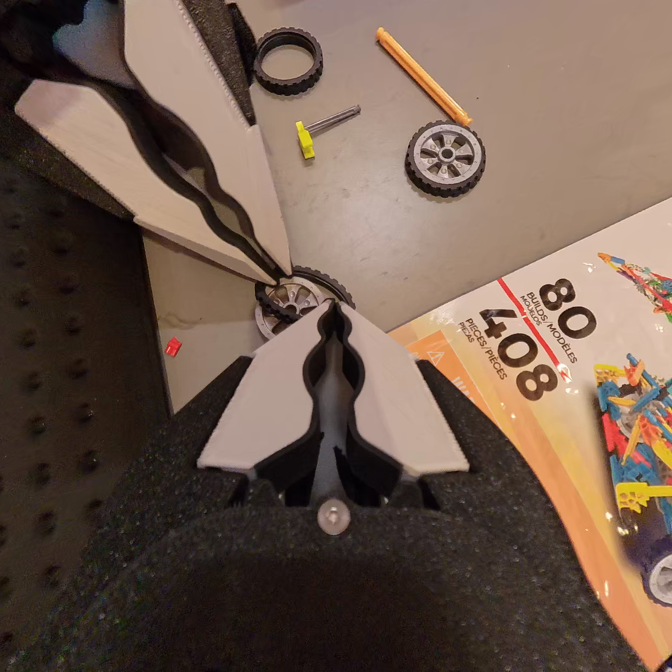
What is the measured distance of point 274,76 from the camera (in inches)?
7.18

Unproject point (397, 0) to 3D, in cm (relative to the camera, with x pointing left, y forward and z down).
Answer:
(-4.1, 18.8, -22.4)

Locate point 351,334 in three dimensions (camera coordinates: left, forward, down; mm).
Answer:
(-6, 110, 0)

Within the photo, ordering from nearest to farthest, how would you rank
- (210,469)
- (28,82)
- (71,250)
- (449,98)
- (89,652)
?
(89,652)
(210,469)
(28,82)
(71,250)
(449,98)

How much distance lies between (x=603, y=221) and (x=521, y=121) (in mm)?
77

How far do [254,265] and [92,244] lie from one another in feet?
0.297

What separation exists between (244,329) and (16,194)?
0.141m

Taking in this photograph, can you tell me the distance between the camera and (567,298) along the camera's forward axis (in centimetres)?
14.7

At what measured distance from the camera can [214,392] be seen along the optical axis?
3.25 inches

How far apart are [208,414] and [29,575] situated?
5.40 inches

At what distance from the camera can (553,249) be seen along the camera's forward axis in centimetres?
15.8

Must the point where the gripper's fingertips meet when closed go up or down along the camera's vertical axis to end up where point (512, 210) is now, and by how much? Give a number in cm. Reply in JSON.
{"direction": "up", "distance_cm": 5.8}

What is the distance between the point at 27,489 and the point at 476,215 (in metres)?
0.264

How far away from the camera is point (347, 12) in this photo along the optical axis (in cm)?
18.8

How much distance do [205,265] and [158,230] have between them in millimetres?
46

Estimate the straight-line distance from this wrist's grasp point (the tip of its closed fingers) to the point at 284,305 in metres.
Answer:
0.030

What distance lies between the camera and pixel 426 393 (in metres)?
0.083

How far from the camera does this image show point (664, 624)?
119 mm

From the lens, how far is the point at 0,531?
12.6 centimetres

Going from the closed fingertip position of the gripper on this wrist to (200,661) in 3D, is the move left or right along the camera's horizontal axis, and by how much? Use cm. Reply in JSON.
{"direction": "left", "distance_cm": 1.8}

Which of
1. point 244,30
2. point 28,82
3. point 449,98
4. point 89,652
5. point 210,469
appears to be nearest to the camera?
point 89,652

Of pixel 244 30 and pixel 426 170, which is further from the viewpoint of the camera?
pixel 426 170

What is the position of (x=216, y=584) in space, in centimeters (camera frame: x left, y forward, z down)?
(1.8, 4.3, 3.8)

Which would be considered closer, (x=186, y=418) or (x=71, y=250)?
(x=186, y=418)

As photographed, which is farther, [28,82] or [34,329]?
[34,329]

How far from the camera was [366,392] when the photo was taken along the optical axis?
83mm

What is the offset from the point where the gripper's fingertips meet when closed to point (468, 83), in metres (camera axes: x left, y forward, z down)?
(-0.083, 0.024, -0.144)
